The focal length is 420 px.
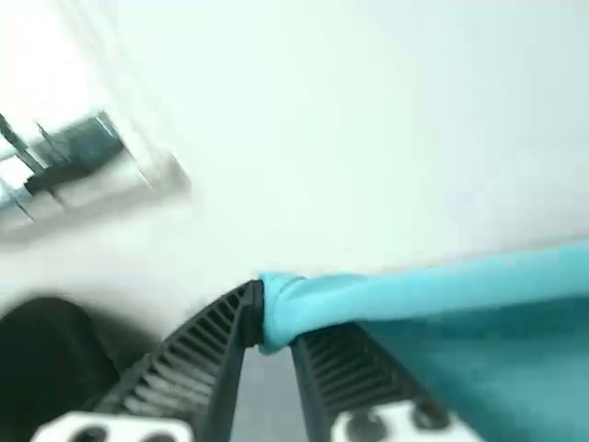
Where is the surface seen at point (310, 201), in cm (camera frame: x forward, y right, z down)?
(53.5, 3.1, -2.1)

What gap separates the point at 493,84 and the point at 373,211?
192 mm

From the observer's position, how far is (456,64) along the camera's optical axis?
0.437 meters

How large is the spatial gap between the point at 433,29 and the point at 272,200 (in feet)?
0.859

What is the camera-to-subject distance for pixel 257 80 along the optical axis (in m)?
0.473

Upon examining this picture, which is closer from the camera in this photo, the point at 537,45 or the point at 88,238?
the point at 537,45

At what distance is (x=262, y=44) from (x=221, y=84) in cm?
6.5

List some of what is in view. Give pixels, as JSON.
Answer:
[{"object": "teal shirt", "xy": [442, 305]}]

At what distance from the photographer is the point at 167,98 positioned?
0.495 m

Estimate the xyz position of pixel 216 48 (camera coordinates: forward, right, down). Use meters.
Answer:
(0.463, -0.077, -0.186)

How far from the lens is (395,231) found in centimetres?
53.9

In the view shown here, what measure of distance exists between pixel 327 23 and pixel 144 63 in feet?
0.687

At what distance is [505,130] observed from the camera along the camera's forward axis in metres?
0.462

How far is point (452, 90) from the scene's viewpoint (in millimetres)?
450

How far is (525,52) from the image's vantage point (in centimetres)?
42.1

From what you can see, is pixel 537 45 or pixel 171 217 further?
pixel 171 217

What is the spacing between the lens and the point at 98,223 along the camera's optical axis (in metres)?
0.588
